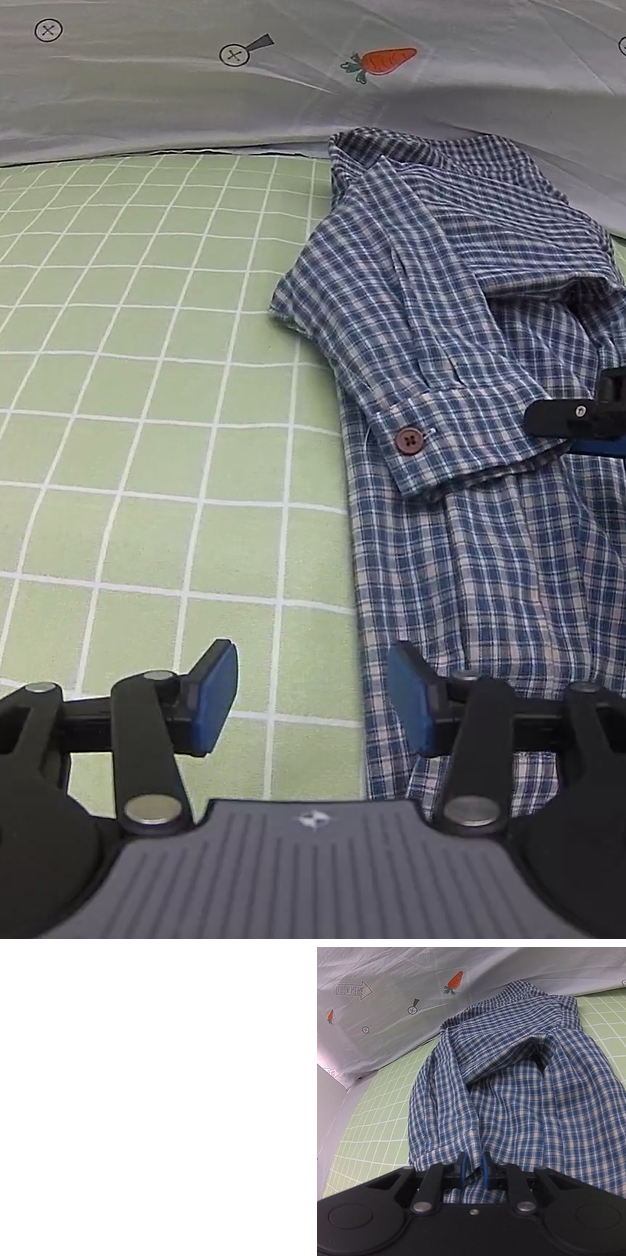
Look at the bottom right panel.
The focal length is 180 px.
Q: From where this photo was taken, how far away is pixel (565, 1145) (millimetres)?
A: 146 mm.
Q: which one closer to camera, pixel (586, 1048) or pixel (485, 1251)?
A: Pixel (485, 1251).
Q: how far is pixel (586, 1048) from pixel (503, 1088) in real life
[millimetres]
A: 111 mm.
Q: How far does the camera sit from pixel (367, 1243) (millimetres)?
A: 31 mm.
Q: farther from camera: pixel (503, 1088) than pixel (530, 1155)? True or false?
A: True.
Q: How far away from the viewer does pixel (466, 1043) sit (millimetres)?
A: 274 mm.
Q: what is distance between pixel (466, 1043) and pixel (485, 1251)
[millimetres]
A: 274 mm.
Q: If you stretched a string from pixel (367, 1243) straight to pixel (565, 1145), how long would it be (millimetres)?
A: 164 mm.
